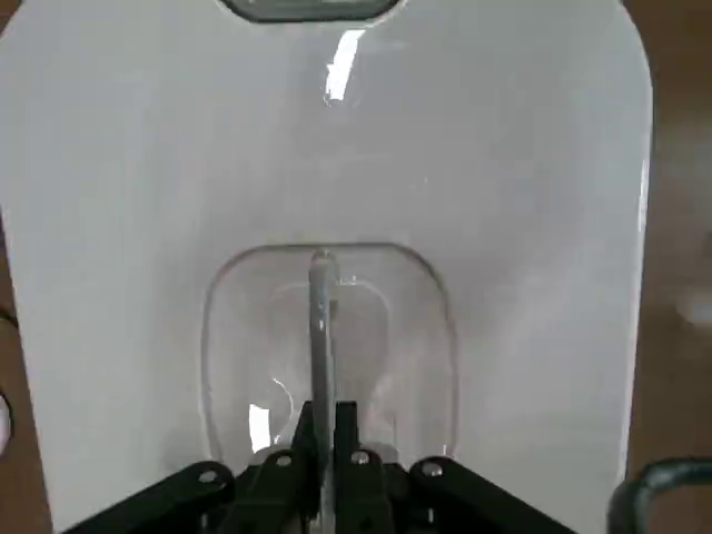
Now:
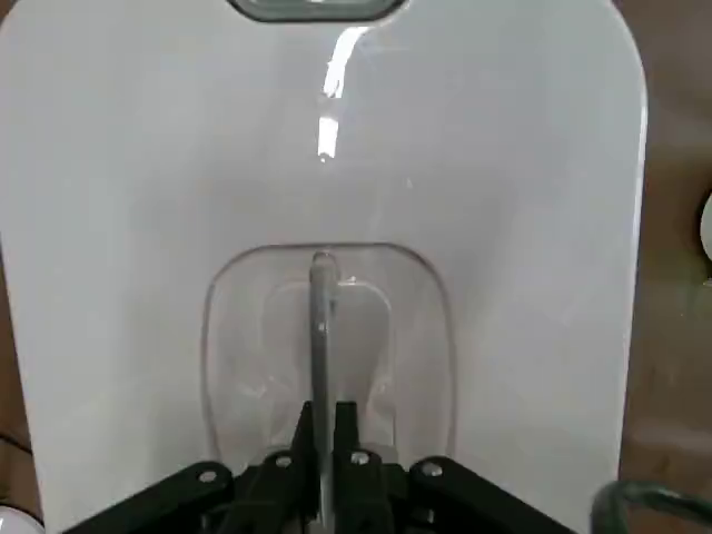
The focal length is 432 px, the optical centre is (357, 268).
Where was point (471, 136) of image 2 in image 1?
out of view
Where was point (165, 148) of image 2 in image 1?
out of view
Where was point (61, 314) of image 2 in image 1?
out of view
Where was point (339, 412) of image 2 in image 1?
on the gripper
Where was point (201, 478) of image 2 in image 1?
on the gripper
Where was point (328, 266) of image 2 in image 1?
moved
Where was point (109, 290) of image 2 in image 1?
out of view
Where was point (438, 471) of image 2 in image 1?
on the gripper
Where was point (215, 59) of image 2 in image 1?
out of view
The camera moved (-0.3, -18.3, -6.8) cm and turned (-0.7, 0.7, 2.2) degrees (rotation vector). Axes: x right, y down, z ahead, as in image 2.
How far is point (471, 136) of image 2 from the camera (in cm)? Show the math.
Same point in image 1: out of view, so can't triangulate
Estimated depth ≈ 14.9 cm
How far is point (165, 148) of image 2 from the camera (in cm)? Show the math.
Same point in image 1: out of view, so can't triangulate
Estimated depth ≈ 14.1 cm
